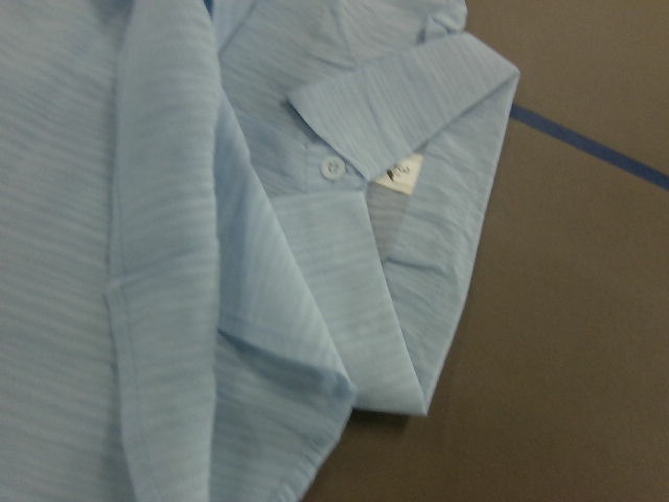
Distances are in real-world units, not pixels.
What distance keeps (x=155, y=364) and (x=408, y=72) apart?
0.641 ft

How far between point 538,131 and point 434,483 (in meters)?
0.198

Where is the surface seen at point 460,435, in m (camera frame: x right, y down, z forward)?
(0.056, 0.084, 0.218)

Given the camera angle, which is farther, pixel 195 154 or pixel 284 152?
pixel 284 152

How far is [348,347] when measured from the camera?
0.216 metres

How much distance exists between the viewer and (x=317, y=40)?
0.851ft

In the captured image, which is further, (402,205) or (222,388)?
(402,205)

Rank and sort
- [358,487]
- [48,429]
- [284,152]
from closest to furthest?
1. [48,429]
2. [358,487]
3. [284,152]

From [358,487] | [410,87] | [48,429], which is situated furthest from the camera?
[410,87]

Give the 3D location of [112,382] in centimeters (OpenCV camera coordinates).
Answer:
(-8.9, 5.3, 19.2)

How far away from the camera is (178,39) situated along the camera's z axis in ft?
0.721

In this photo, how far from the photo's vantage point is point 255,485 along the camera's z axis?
0.193m

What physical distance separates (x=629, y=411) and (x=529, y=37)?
22.2 cm

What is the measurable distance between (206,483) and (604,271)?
223 mm

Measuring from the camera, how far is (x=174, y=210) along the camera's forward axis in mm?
204

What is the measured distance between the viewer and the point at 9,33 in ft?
0.724

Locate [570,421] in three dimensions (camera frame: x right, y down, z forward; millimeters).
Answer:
(113, 83, 232)

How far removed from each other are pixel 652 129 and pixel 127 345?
32.1 cm

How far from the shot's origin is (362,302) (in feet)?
0.735

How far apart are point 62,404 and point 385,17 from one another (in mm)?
249

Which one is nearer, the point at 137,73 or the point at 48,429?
the point at 48,429

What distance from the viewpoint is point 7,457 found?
176mm

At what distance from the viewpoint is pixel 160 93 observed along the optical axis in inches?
8.47
